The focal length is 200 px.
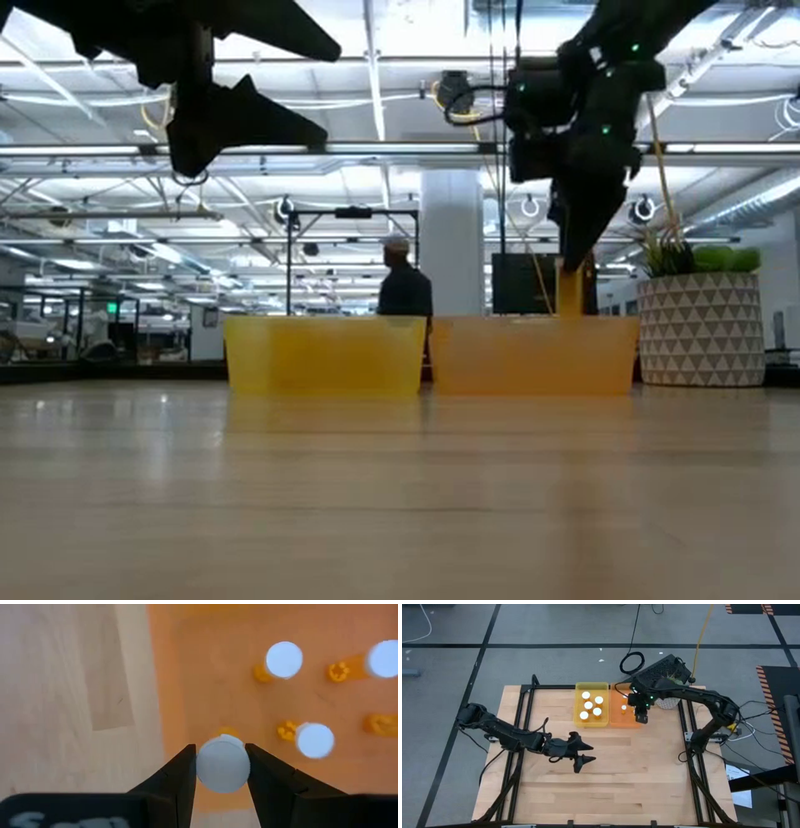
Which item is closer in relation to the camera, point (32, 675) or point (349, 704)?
point (349, 704)

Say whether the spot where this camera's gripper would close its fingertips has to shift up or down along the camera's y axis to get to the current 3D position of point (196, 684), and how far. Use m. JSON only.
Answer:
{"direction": "up", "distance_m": 0.053}

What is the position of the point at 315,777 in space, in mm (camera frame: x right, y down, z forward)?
(123, 64, 211)

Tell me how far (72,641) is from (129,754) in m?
0.140

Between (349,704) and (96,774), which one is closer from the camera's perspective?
(349,704)

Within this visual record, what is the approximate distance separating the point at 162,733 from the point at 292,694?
5.69 inches

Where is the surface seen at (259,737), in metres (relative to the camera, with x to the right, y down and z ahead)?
(0.063, 0.022, 0.213)

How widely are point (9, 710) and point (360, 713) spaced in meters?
0.387

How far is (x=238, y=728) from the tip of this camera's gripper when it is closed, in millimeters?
109

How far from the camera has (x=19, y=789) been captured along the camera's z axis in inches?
9.26

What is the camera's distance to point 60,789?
232 mm

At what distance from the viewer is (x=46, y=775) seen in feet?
0.761

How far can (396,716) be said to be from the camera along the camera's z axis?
182 millimetres

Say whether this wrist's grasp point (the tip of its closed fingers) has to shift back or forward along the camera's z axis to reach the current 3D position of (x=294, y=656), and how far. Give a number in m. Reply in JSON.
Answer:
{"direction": "forward", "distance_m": 0.036}

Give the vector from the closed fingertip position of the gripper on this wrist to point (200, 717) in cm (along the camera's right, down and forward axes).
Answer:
(-1.0, -1.8, 10.7)

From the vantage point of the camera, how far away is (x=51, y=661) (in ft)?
0.732

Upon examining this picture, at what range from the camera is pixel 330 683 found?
20.4 cm

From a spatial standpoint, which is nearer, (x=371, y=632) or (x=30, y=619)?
(x=371, y=632)

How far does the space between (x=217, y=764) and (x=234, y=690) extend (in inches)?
4.93

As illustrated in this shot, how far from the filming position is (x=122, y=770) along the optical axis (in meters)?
0.226

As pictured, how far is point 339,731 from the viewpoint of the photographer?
20.6 centimetres

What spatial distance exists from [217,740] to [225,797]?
142 millimetres

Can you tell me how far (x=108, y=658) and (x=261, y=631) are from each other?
16.6 centimetres

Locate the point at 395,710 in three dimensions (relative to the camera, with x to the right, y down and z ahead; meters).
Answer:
(0.197, -0.007, 0.200)

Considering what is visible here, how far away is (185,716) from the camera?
0.712 feet
